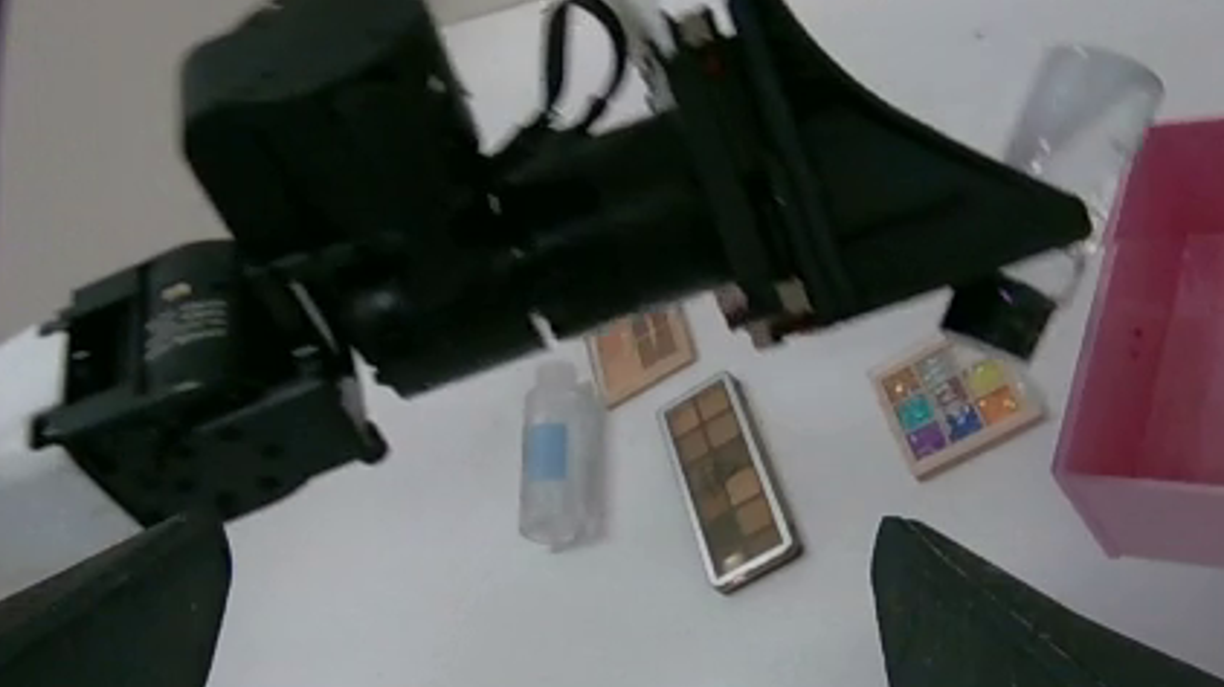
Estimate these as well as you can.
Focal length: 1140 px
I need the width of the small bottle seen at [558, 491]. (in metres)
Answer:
I'd estimate 0.05 metres.
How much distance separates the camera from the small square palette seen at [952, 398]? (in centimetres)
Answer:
The small square palette seen at [952, 398] sits about 58 centimetres away.
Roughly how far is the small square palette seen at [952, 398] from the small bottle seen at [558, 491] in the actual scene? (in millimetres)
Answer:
It's about 230 millimetres.
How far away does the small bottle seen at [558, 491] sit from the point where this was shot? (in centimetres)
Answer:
It's roughly 67 centimetres from the lens.
